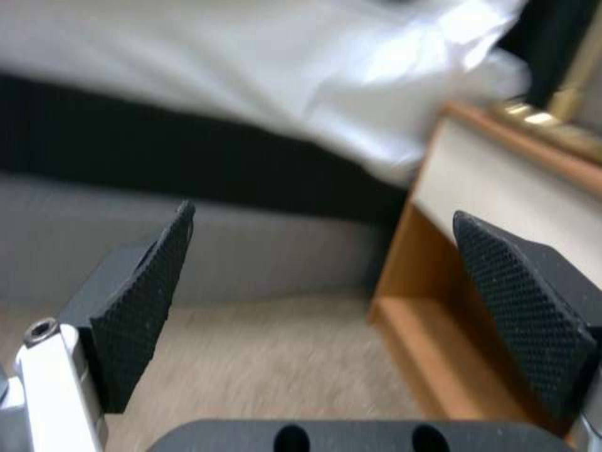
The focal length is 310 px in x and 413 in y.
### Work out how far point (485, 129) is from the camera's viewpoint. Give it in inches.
18.0 inches

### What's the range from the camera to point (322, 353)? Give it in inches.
21.6 inches

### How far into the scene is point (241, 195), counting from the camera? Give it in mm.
518 millimeters

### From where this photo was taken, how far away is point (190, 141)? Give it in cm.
45.5 centimeters

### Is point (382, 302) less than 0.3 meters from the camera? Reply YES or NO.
NO

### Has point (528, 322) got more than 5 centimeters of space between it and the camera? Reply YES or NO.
YES

